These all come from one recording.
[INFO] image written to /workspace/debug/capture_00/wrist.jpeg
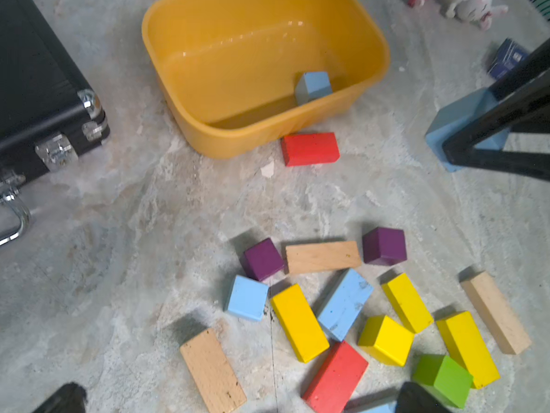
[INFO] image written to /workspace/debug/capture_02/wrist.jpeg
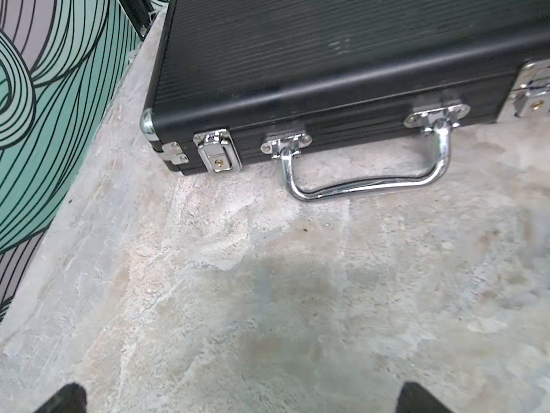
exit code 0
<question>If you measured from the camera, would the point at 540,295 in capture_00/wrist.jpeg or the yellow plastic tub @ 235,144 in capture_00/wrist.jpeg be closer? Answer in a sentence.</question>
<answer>That would be the yellow plastic tub @ 235,144 in capture_00/wrist.jpeg.</answer>
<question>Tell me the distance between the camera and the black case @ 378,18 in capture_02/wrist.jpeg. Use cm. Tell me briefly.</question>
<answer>21.3 centimetres from the camera.</answer>
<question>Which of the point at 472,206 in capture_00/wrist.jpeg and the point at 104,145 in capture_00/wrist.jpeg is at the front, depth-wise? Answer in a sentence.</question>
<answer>The point at 104,145 in capture_00/wrist.jpeg is closest.</answer>
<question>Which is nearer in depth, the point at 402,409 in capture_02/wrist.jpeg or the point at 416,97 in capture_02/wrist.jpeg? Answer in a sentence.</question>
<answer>The closer one is the point at 402,409 in capture_02/wrist.jpeg.</answer>
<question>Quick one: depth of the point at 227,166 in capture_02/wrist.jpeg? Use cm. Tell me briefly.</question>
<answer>Estimated at 23.3 centimetres.</answer>
